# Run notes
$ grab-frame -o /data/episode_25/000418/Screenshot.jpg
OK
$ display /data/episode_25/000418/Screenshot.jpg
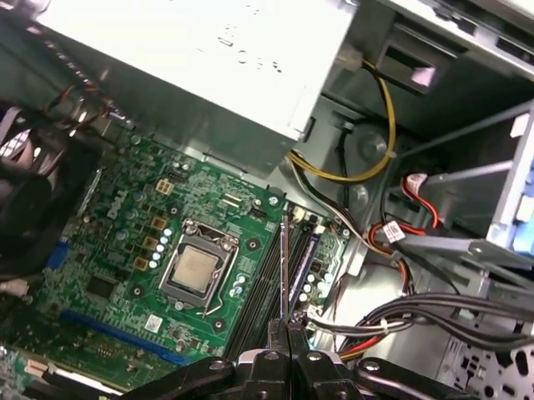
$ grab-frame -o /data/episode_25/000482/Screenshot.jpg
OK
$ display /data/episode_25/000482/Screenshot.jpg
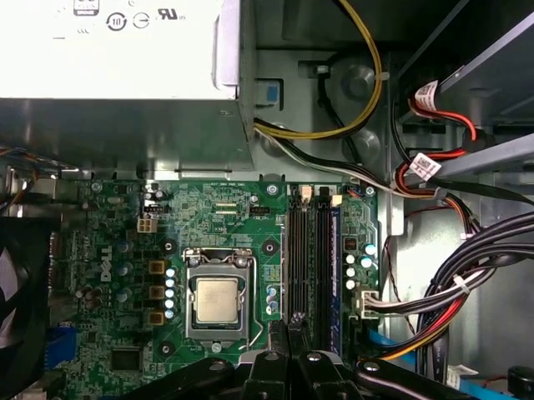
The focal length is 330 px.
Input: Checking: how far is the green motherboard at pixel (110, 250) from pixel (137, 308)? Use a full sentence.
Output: Measured in 3D, the distance from the green motherboard at pixel (110, 250) to pixel (137, 308) is 4.8 centimetres.
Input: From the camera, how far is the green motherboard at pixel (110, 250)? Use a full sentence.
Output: From the viewpoint of this photo, the green motherboard at pixel (110, 250) is 24.5 centimetres away.
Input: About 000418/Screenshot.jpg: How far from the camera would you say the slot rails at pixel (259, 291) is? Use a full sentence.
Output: Seen from the camera, the slot rails at pixel (259, 291) lie at a depth of 28.6 centimetres.
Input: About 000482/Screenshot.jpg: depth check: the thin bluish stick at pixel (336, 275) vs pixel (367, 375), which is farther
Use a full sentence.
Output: Between the thin bluish stick at pixel (336, 275) and pixel (367, 375), the more distant from the lens is the thin bluish stick at pixel (336, 275).
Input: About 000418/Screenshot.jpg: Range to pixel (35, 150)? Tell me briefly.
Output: Pixel (35, 150) lies at roughly 18.1 centimetres from the camera.
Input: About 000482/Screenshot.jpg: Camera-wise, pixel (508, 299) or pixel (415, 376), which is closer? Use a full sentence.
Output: Weighing pixel (508, 299) against pixel (415, 376) for camera distance, the nearer is pixel (415, 376).
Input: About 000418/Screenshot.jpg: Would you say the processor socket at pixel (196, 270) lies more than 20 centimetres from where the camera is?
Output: yes
